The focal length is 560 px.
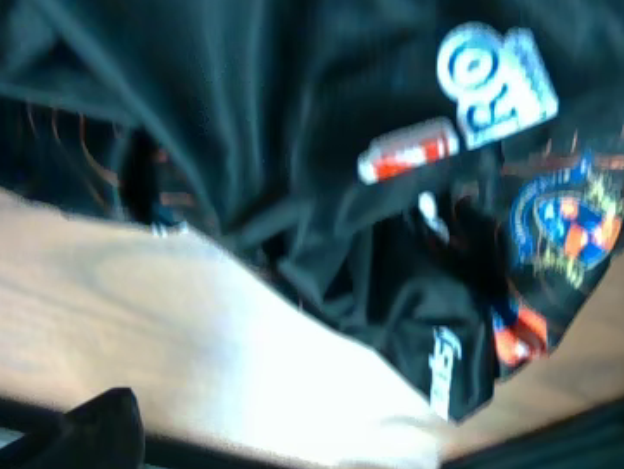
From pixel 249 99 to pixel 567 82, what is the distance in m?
0.08

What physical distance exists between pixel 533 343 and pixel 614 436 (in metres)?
0.11

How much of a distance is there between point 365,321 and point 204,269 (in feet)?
0.31

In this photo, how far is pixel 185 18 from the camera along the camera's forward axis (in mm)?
151

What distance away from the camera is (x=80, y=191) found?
20.9 centimetres

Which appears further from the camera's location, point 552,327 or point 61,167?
point 61,167

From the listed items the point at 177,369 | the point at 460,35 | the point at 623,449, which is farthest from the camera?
the point at 177,369

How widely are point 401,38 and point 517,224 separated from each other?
71 mm

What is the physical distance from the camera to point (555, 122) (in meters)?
0.14

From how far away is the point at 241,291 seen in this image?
0.27 meters

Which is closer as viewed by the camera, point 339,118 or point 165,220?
point 339,118

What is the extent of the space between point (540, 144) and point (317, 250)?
7.6 cm

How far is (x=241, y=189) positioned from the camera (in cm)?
17.5

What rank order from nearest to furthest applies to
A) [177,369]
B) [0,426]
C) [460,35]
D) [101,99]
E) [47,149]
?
[460,35] → [101,99] → [47,149] → [177,369] → [0,426]

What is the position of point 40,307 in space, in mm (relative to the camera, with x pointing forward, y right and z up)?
(323, -141, -38)

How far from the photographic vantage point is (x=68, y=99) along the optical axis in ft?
0.60

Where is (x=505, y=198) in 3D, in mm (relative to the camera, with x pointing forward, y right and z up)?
(169, 61, 11)

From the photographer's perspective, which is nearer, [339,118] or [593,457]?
[339,118]

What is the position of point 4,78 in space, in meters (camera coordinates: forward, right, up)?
(0.184, -0.091, 0.047)

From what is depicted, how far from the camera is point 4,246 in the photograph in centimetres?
29.3

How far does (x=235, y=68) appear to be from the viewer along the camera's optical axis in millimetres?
154

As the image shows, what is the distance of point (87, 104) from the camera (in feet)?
0.60

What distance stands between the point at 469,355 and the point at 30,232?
206 mm
